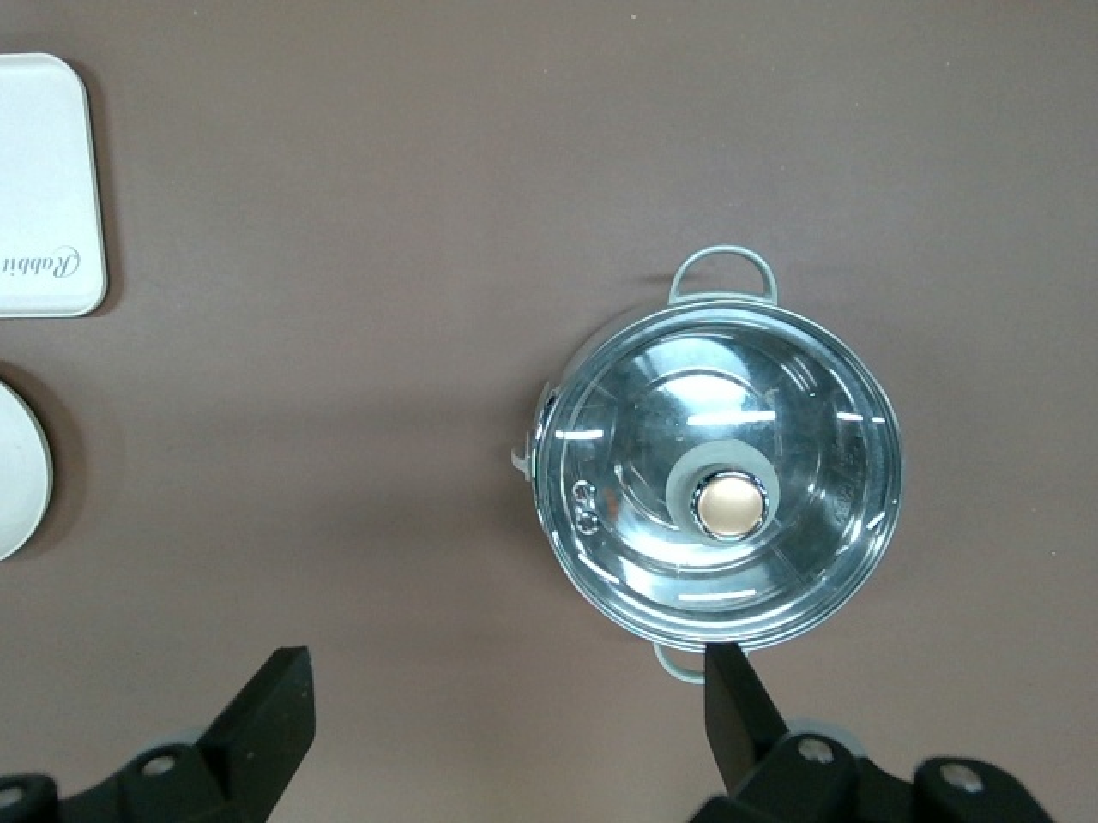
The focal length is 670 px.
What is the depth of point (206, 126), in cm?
56.3
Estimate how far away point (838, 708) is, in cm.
58.8
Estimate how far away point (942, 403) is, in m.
0.544
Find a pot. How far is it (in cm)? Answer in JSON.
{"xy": [711, 462], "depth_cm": 38.9}
